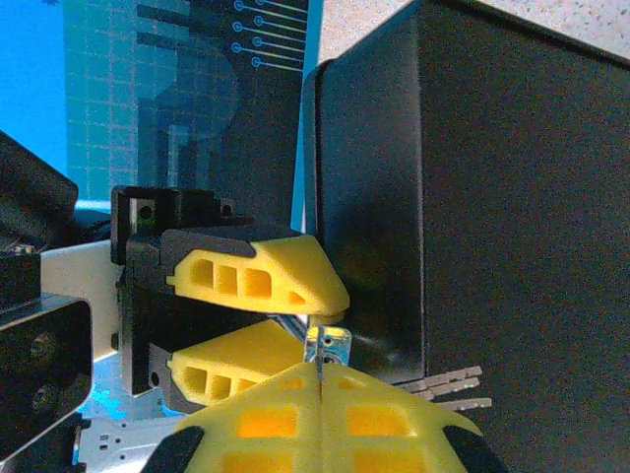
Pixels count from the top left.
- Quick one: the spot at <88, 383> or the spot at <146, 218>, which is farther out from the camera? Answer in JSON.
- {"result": "spot at <146, 218>"}
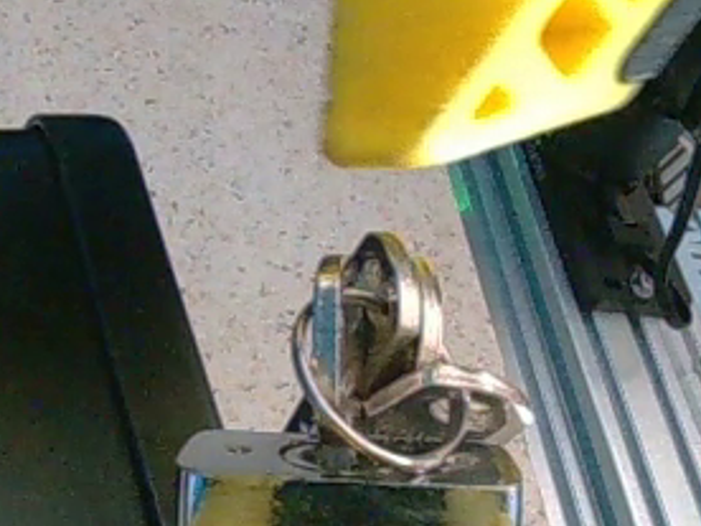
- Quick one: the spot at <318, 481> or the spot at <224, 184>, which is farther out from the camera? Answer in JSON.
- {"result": "spot at <224, 184>"}
